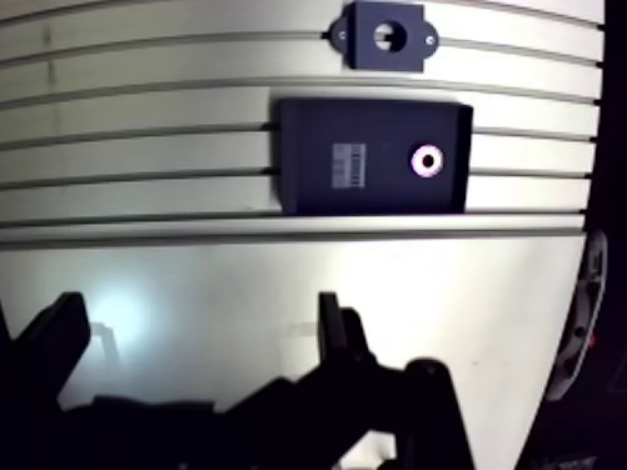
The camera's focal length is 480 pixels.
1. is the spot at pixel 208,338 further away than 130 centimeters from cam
no
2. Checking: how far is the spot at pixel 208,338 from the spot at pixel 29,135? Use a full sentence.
The segment joining the spot at pixel 208,338 and the spot at pixel 29,135 has a length of 33.4 centimeters.
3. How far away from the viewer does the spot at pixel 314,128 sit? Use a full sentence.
In camera coordinates, the spot at pixel 314,128 has a depth of 51.0 centimeters.
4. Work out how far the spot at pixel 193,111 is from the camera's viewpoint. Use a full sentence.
The camera is separated from the spot at pixel 193,111 by 49.6 centimeters.
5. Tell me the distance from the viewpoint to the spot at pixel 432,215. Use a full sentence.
From the viewpoint of this photo, the spot at pixel 432,215 is 54.3 centimeters away.
